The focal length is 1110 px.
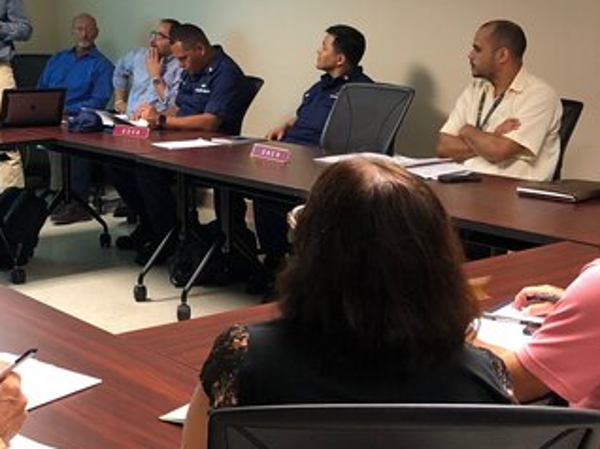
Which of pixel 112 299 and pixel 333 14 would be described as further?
pixel 333 14

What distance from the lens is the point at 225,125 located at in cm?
594

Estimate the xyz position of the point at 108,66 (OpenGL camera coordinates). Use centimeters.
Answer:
(-126, 104, -719)

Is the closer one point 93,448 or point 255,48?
point 93,448

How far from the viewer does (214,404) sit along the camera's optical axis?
4.76 feet

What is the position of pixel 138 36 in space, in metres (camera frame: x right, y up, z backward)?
(-1.15, 1.34, -7.79)

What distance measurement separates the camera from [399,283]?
55.1 inches

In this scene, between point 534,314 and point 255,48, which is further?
point 255,48

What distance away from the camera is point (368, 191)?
141 cm

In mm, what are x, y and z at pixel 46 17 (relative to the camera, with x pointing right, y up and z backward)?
(-1995, 1630, -8537)

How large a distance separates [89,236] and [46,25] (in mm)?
2933

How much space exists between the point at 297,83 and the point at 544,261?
397 cm

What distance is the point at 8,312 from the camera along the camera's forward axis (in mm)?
2404

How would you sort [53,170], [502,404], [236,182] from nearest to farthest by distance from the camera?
[502,404]
[236,182]
[53,170]

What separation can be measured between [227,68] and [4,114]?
122cm

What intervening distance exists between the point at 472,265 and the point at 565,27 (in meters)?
2.82

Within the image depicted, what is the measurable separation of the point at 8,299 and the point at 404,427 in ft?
4.86

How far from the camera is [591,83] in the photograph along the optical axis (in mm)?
5246

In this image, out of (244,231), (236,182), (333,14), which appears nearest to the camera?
(236,182)

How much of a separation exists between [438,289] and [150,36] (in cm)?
653

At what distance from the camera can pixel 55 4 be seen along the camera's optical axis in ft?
28.1

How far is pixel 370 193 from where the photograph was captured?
1.41 m

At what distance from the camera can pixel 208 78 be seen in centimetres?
594
